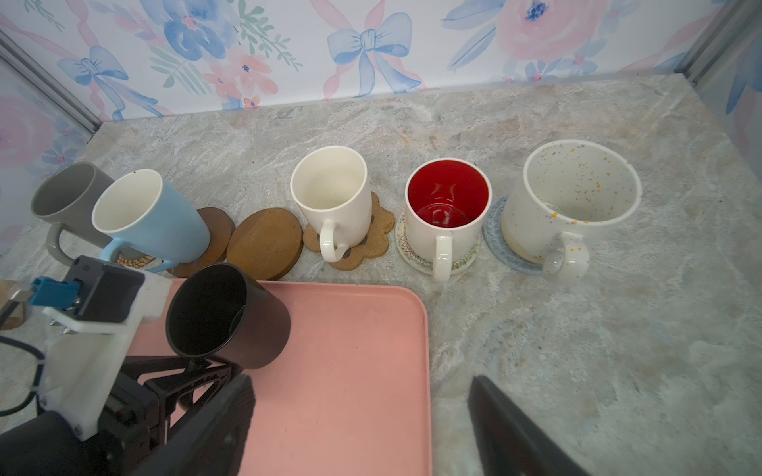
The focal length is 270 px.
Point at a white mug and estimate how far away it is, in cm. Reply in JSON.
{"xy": [329, 177], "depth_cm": 31.9}
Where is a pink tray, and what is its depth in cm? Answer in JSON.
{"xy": [342, 410], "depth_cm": 26.8}
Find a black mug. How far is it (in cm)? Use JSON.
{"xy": [226, 318], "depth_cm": 31.4}
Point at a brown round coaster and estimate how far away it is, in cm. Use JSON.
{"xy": [266, 240], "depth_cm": 37.3}
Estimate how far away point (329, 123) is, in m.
0.482
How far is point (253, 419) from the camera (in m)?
0.278
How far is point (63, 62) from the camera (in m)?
0.538
